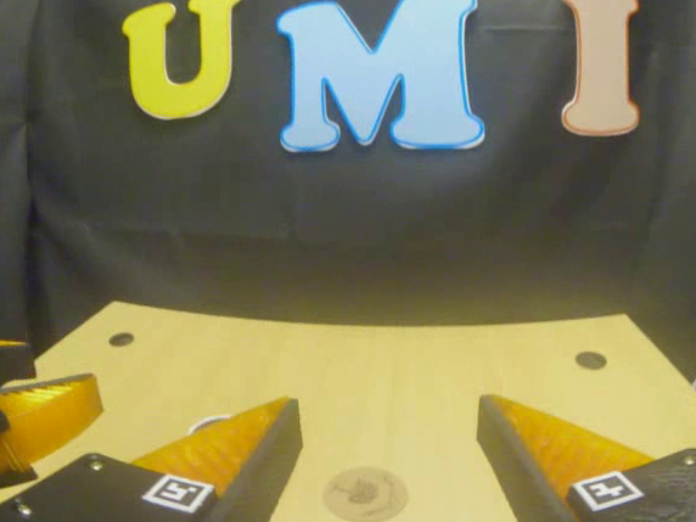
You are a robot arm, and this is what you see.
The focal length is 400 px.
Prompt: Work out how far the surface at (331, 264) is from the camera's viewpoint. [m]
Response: About 0.757 meters.

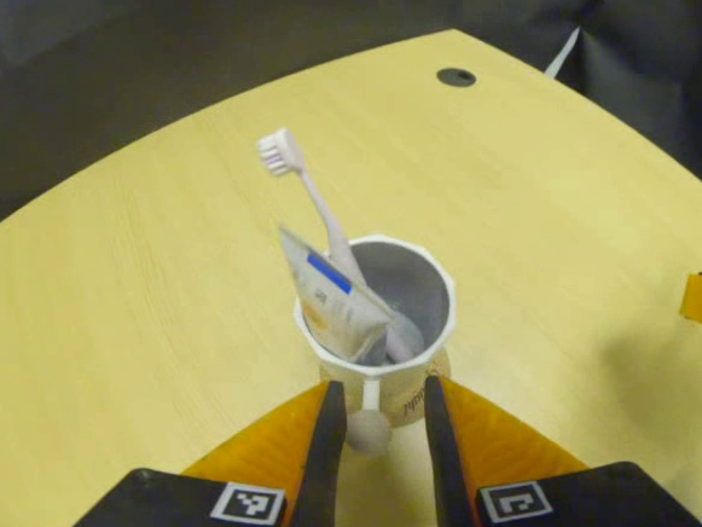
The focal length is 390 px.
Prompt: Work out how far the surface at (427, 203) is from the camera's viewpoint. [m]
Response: About 0.370 meters.

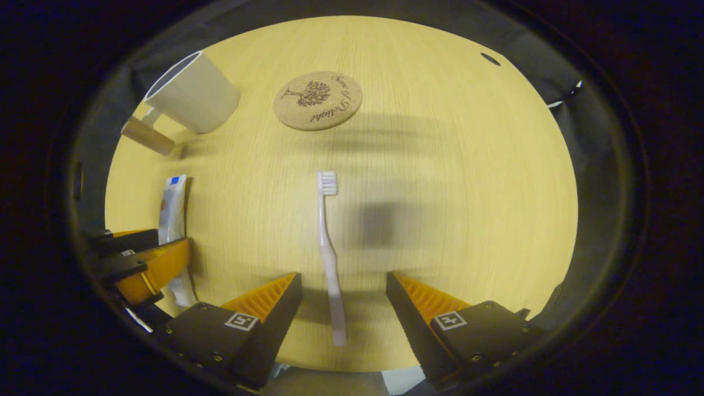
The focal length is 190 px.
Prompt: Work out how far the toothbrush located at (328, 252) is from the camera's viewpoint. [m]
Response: About 0.147 meters.

